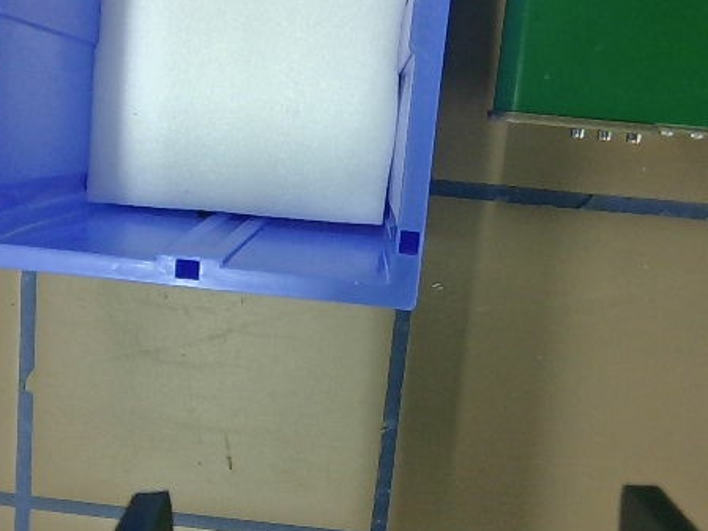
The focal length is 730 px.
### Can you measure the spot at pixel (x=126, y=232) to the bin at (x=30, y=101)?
around 7.9 centimeters

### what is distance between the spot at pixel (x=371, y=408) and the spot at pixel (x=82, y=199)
around 22.3 centimeters

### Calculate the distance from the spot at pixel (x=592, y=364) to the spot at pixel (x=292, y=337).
around 19.2 centimeters

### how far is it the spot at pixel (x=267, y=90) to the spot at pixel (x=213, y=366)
around 18.6 centimeters

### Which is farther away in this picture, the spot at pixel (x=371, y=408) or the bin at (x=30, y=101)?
the spot at pixel (x=371, y=408)

